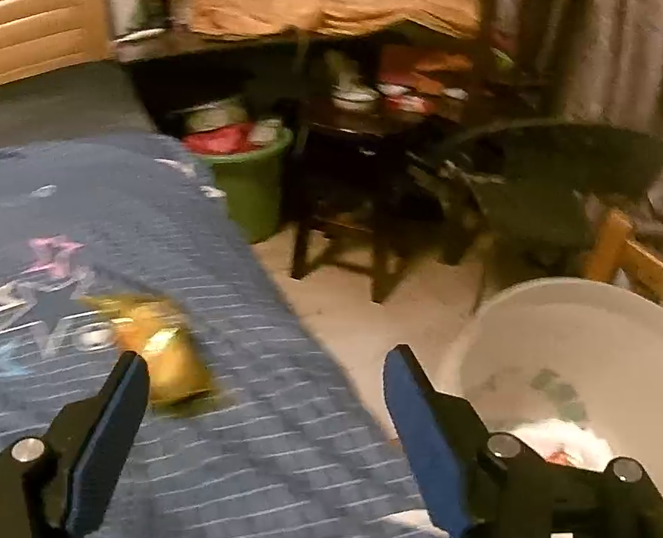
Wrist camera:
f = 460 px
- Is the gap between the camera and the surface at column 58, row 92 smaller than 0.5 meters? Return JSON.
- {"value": false}
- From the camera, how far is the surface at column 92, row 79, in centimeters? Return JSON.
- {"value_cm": 117.3}
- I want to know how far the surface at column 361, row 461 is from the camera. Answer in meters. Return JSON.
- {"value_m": 0.236}
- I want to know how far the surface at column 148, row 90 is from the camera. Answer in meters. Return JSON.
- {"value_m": 1.135}
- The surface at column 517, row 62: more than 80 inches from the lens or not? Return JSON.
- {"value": false}
